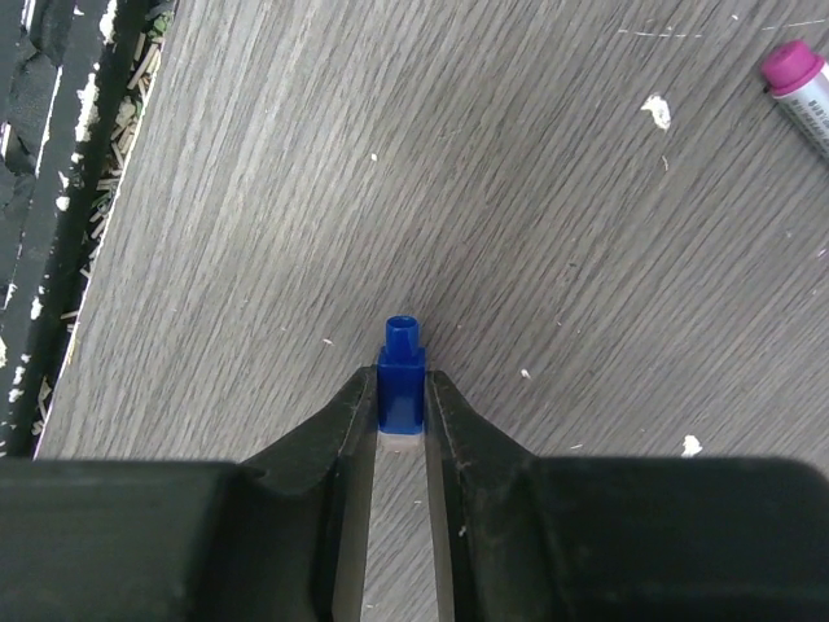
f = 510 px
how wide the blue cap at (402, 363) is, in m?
About 0.012 m
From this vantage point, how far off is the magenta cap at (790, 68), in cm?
About 11.5 cm
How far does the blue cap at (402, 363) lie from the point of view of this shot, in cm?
About 13.6 cm
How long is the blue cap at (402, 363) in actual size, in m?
About 0.033 m
